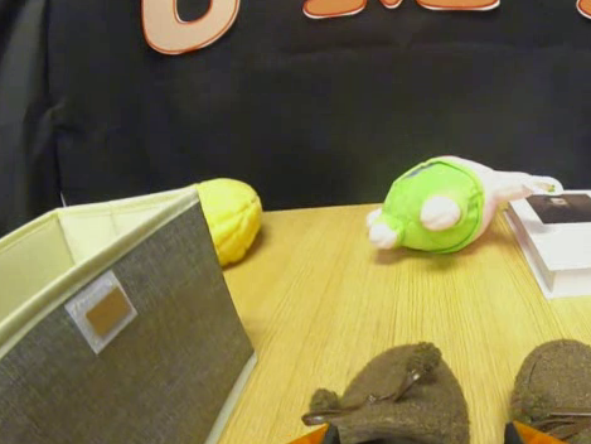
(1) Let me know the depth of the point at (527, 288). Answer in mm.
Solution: Its depth is about 353 millimetres.
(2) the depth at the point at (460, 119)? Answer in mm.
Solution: Approximately 682 millimetres.
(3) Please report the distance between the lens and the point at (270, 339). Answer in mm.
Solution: 374 millimetres or so.
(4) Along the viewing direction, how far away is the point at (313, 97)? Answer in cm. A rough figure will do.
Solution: Roughly 75 centimetres.
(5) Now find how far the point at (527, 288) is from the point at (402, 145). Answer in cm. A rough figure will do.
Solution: approx 45 centimetres
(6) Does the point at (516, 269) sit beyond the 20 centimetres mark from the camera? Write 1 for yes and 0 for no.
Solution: 1
